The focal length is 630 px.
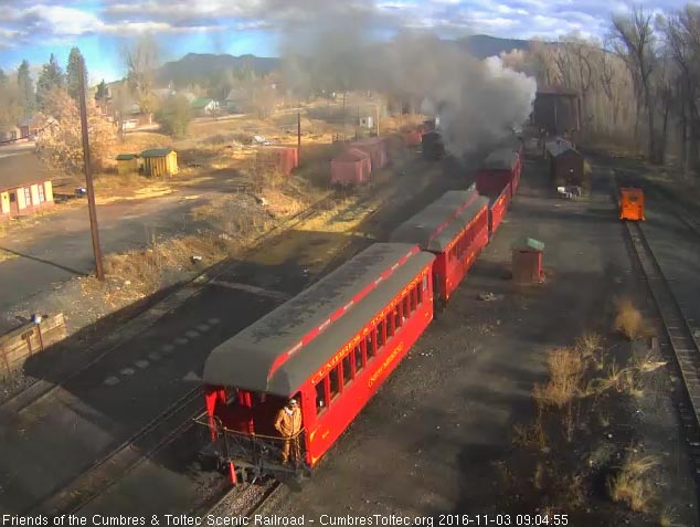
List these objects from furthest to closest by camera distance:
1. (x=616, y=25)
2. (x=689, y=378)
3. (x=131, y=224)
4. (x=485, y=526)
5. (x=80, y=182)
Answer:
(x=616, y=25), (x=80, y=182), (x=131, y=224), (x=689, y=378), (x=485, y=526)

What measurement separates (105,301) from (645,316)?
671 inches

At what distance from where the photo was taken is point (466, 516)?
10.2 m

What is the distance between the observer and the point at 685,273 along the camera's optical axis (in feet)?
76.5

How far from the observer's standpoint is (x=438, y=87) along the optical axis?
48625 mm

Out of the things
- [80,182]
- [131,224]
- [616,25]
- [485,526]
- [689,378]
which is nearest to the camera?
[485,526]

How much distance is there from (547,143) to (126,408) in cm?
4786

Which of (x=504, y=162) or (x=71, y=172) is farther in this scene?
(x=71, y=172)

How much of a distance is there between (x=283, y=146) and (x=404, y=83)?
20.5 m

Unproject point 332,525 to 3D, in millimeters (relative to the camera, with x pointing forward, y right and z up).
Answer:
(10141, -274, -4184)

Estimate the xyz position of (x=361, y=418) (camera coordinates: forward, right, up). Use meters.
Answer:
(13.45, 0.25, -3.28)

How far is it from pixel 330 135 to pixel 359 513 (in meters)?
69.9

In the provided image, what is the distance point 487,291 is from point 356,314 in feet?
33.1

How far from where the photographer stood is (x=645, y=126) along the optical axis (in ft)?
231

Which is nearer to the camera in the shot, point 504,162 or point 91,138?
point 504,162

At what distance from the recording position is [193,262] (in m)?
25.7

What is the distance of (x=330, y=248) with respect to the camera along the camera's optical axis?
91.2 ft

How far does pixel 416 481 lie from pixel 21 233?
25904 mm

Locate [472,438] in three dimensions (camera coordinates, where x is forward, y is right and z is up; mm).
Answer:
(12578, 2419, -3460)

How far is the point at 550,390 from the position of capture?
13.5m

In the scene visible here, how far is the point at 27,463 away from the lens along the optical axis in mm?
12484

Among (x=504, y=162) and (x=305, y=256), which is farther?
(x=504, y=162)

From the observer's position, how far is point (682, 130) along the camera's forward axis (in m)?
50.2
